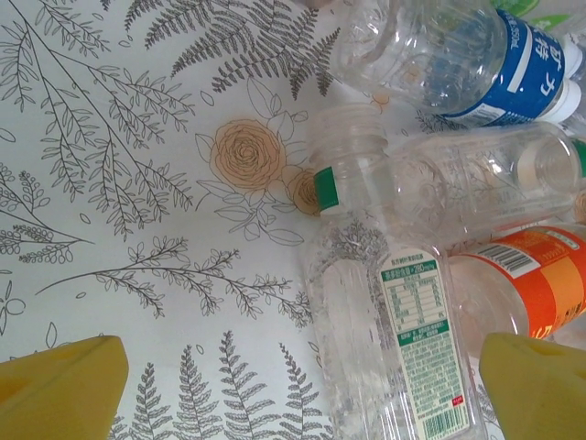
1. In the camera view, does sliding the green-collared bottle seen at 403,347 away from the orange-labelled bottle seen at 531,284 mean moving it right or left?
left
2. Gripper's trailing side when heading for the orange-labelled bottle seen at 531,284, camera view: right or left?
left
3. If the green-collared bottle seen at 403,347 were pushed a little toward the left edge of the frame, would it get farther from the centre?
no
